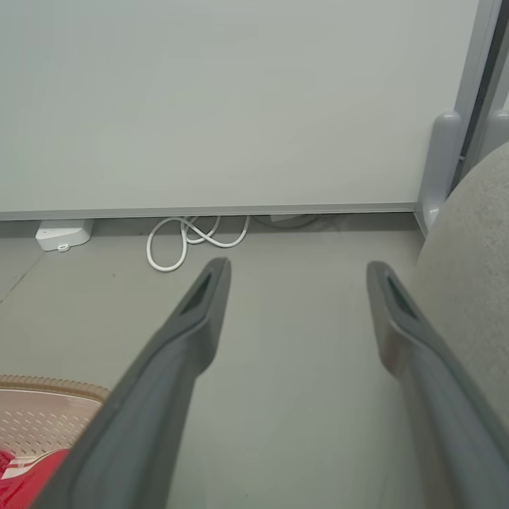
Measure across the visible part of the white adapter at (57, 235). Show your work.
True size: about 10.3 cm
Opposite edges: (35, 235), (90, 235)
Apparent size = 90 - 35 = 55 px
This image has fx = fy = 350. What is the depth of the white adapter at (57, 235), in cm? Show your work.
Distance = focal length * true size / apparent size = 350 * 10.3 / 55 = 65.5 cm
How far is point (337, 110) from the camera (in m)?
0.512
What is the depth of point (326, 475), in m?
0.384
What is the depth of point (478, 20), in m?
0.429
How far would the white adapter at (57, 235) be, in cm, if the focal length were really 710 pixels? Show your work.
Distance = focal length * true size / apparent size = 710 * 10.3 / 55 = 133.0 cm
